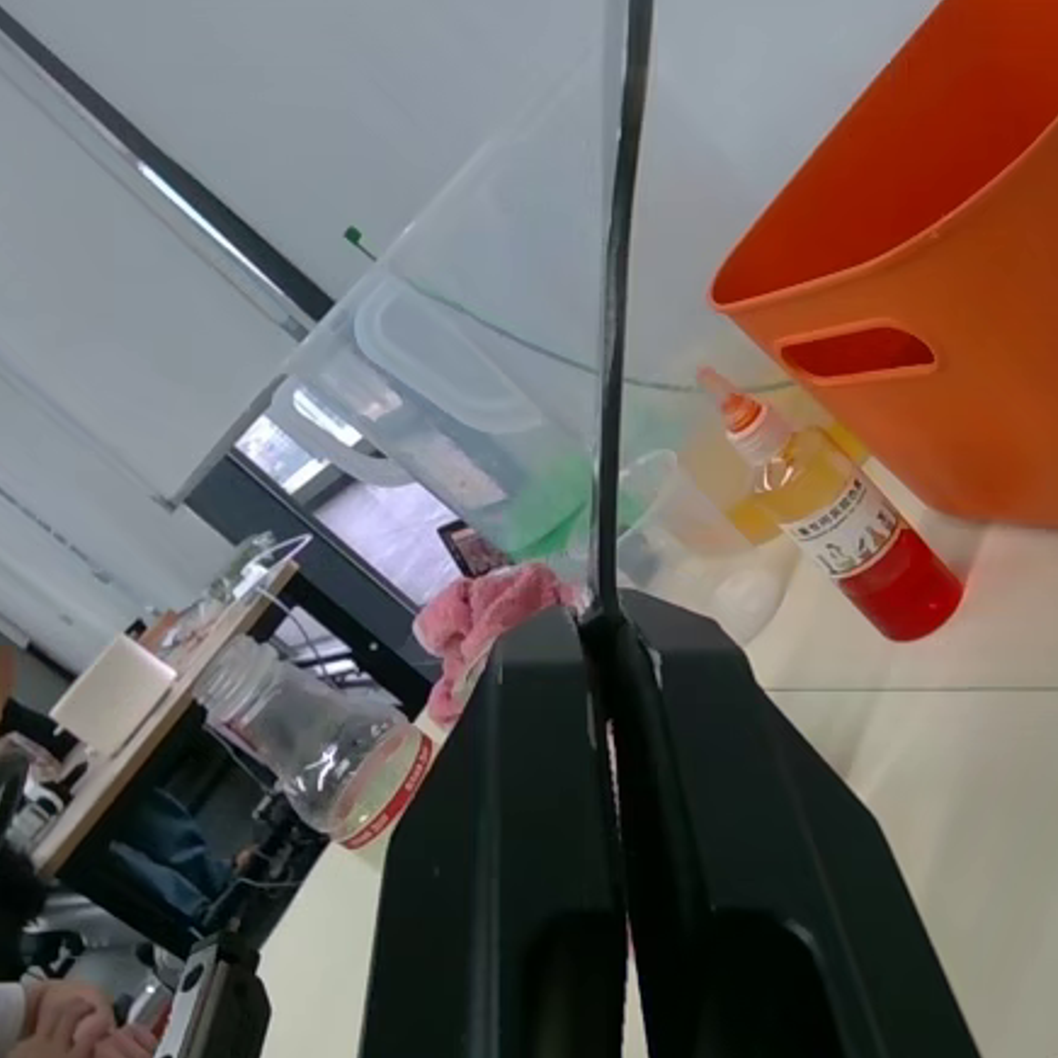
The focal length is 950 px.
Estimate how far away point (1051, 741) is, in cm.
31.4
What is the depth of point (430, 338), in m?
0.583
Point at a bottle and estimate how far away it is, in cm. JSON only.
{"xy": [823, 501], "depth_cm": 37.6}
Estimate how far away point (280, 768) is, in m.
0.423
